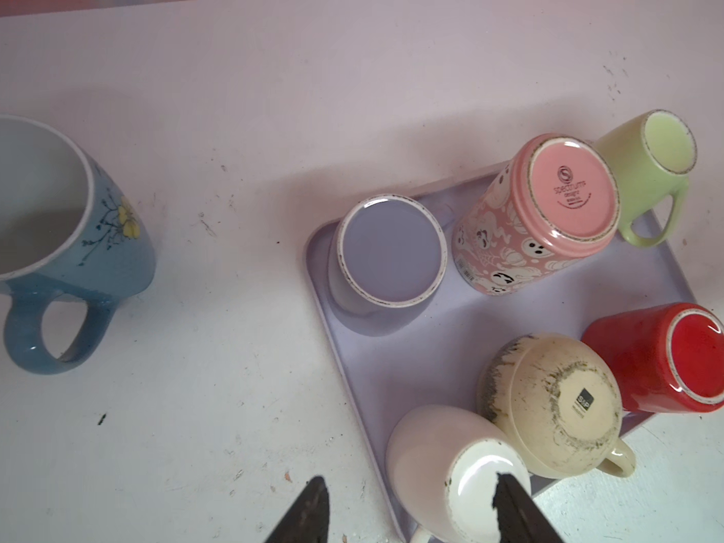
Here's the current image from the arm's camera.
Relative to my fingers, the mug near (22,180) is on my left.
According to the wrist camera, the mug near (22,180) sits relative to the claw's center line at 5.6 centimetres up.
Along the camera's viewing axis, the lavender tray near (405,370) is 29.7 centimetres out.
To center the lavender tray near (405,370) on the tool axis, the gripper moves 0.4 centimetres left and 9.5 centimetres down.
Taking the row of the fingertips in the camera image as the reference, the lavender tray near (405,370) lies above it.
